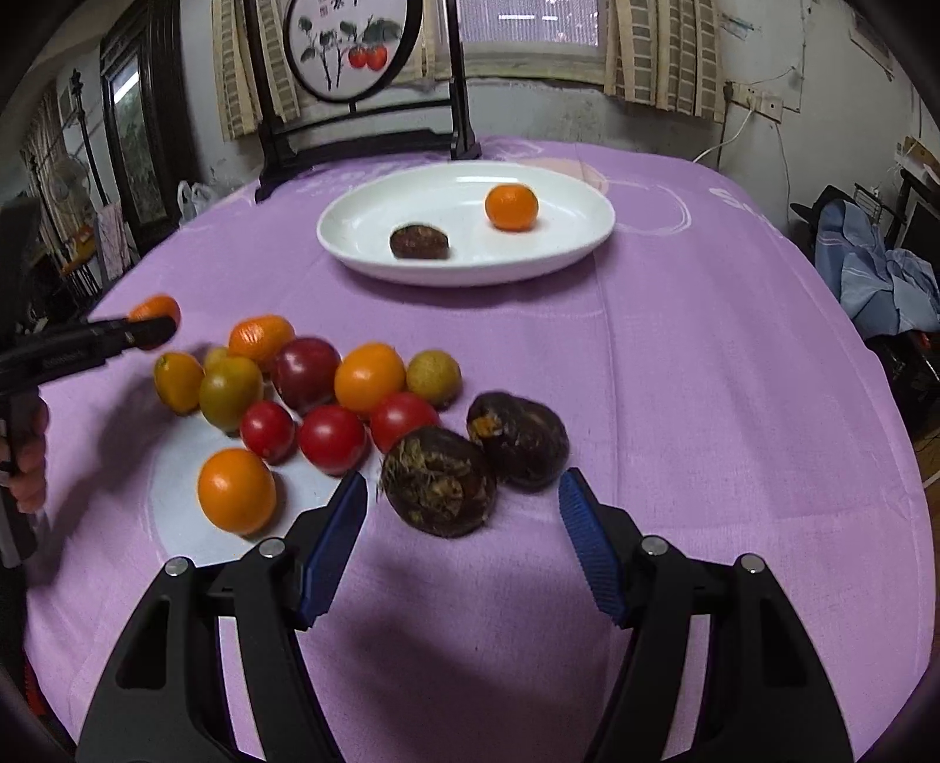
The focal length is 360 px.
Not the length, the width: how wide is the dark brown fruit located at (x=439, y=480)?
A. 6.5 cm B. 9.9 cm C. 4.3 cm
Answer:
C. 4.3 cm
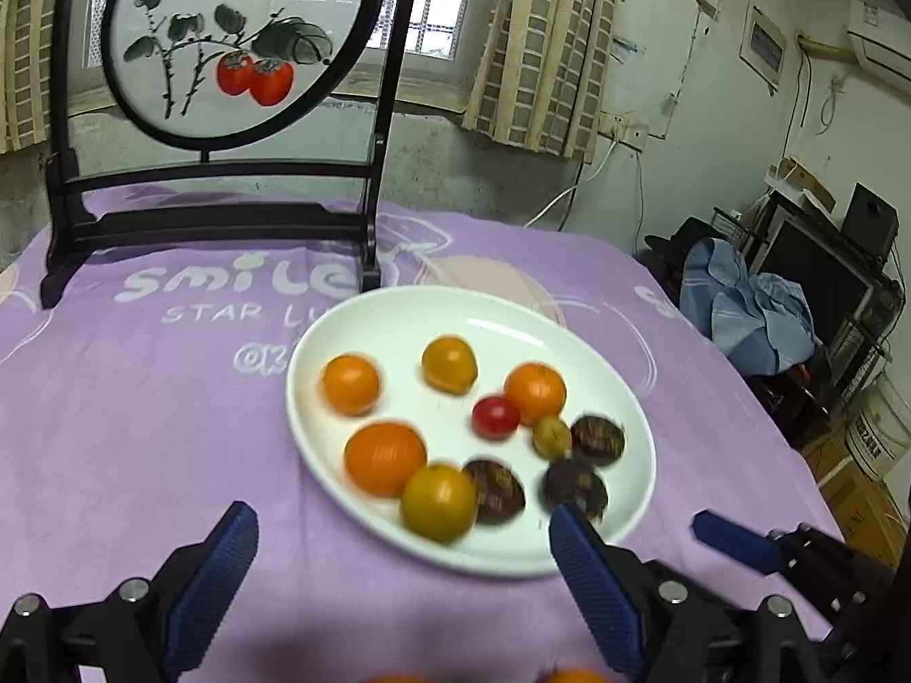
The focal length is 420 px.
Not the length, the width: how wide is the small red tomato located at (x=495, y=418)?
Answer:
3.2 cm
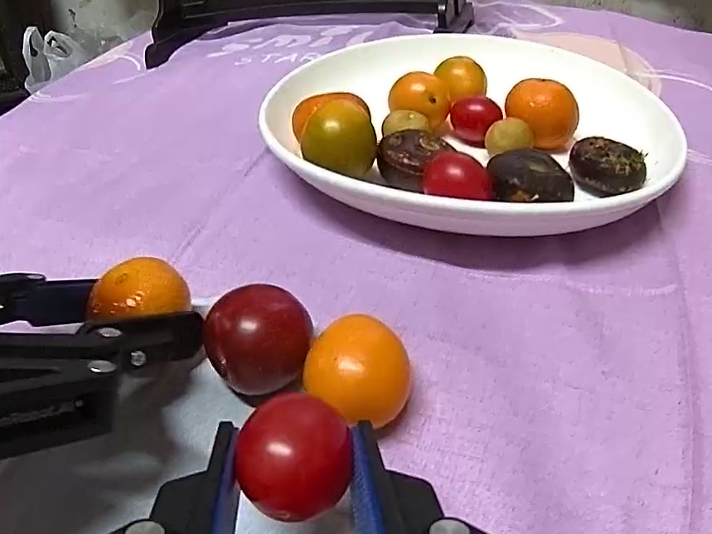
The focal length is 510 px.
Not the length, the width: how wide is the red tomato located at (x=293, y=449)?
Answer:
2.5 cm
